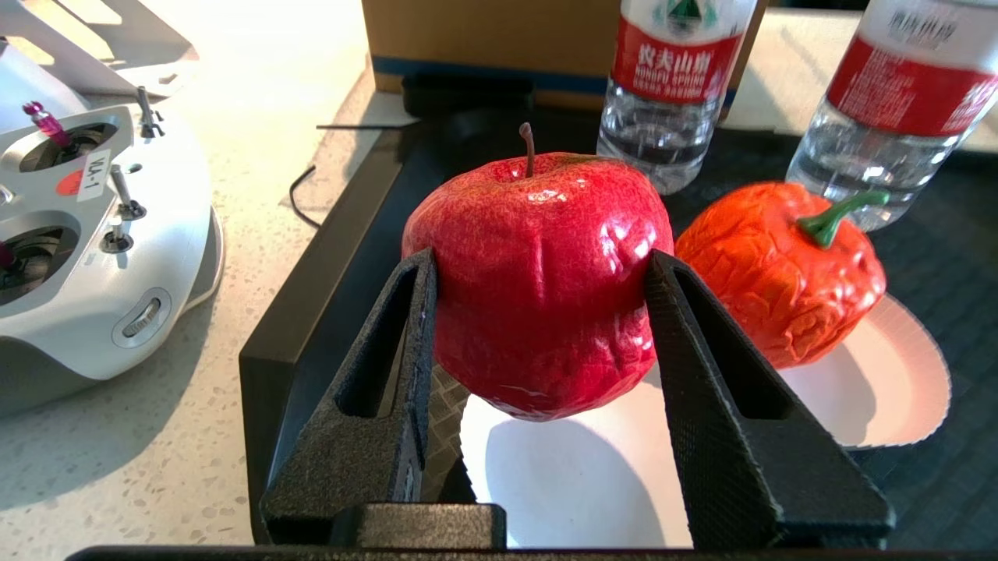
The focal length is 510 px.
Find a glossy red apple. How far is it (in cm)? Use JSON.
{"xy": [546, 326], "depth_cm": 9.9}
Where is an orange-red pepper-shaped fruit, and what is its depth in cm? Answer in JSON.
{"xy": [779, 269], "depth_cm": 18.3}
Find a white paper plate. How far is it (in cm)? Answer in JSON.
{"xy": [577, 468], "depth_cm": 18.8}
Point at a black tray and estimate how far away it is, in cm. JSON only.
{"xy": [327, 256], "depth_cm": 23.4}
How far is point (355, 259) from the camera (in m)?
0.235
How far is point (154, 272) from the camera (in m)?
0.203
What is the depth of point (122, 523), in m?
0.181
